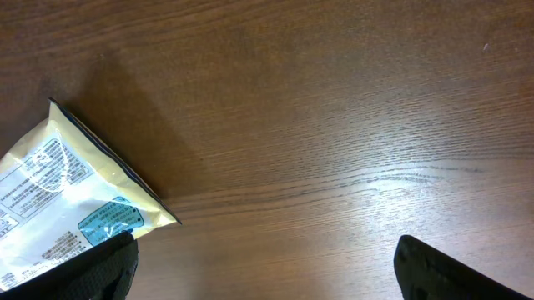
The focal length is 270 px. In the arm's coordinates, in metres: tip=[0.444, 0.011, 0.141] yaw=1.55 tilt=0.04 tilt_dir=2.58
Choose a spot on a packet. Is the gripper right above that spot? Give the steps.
Packet: pixel (77, 198)
Where the gripper would land: (261, 124)
Error right in the picture ≈ -0.158 m
Error up in the picture ≈ -0.058 m
Picture right, in the arm's axes = (cos(yaw), sin(yaw)) = (cos(1.55), sin(1.55)) = (0.021, 1.000)
Picture up, in the arm's axes = (-sin(yaw), cos(yaw)) = (-1.000, 0.021)
Move = error right * picture right + error up * picture up = -0.158 * (0.021, 1.000) + (-0.058) * (-1.000, 0.021) = (0.055, -0.159) m
New position = tip + move = (0.444, 0.011) + (0.055, -0.159) = (0.499, -0.148) m
Distance to move = sqrt(0.055^2 + (-0.159)^2) = 0.168 m
Lined up (within 0.02 m)? 0.168 >= 0.02, so no
